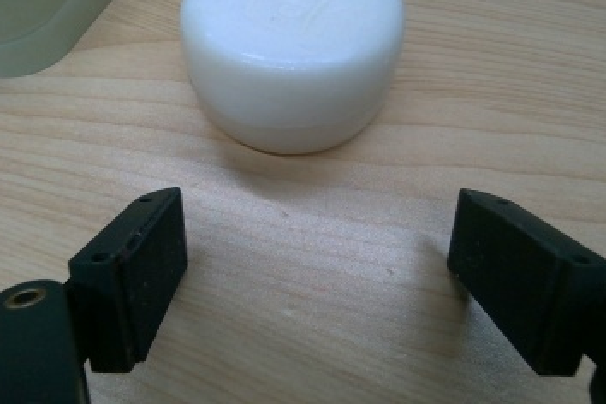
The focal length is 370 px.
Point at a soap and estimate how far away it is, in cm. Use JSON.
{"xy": [293, 65], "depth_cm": 9.1}
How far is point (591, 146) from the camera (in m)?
0.123
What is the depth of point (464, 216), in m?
0.085
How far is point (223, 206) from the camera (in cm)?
11.2
